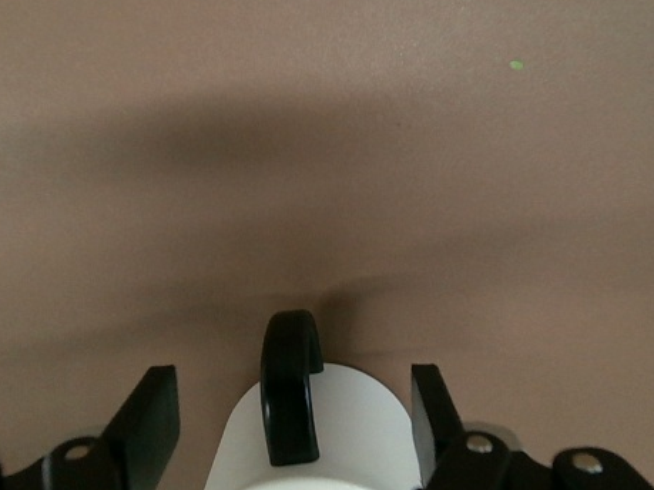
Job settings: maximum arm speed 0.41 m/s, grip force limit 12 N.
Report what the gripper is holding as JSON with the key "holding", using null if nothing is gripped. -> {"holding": null}
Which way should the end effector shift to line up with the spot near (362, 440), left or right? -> Right.
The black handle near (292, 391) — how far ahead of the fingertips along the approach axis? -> Approx. 0.013 meters.
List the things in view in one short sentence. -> A white rounded object with a curved black handle, two black gripper fingers and a small green spot are seen against a plain brown surface.
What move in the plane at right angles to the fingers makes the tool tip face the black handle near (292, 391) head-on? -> Left by 0.001 meters / down by 0.008 meters.
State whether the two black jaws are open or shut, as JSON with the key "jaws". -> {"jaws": "open"}
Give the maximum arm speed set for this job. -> 0.41 m/s
